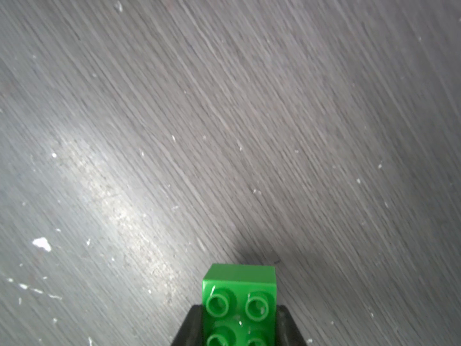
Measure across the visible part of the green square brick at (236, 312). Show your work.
Physical size ≈ 2.9 cm
Endpoints: (204, 311), (275, 314)
Apparent size = √((275 - 204)² + (314 - 311)²) = 71 px
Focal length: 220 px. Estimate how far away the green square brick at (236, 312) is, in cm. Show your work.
Distance from the camera = focal length · physical size / apparent size = 220 · 2.9 / 71 = 9.0 cm
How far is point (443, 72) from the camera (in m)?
0.119
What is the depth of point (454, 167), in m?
0.125
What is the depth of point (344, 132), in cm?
12.2
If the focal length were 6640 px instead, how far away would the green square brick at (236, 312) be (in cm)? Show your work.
Distance from the camera = focal length · physical size / apparent size = 6640 · 2.9 / 71 = 271.2 cm
